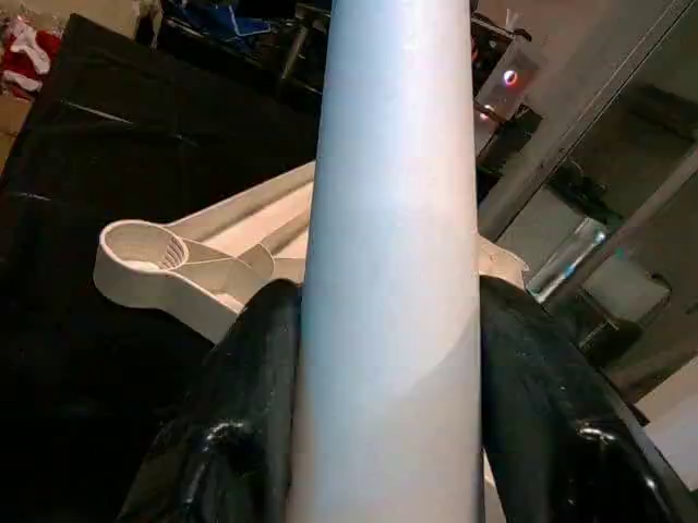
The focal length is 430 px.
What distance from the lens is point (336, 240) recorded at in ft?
0.295

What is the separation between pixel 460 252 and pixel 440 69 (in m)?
0.045

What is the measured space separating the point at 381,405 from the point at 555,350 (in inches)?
1.27

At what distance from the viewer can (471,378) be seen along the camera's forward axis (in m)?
0.085

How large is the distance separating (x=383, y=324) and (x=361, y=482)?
0.092 ft

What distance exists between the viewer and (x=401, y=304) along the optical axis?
0.270 ft

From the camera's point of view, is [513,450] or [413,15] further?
[413,15]

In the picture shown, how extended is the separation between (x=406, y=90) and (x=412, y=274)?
0.142 ft

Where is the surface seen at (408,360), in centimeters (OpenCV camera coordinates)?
(1.1, 1.8, 8.0)

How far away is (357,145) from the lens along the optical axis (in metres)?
0.095

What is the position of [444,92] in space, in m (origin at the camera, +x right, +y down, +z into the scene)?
(0.023, -0.041, 0.100)

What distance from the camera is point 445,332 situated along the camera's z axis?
83 mm

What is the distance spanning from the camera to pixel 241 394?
0.217 ft

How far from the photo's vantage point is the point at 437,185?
9.1 centimetres

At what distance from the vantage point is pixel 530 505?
70 millimetres
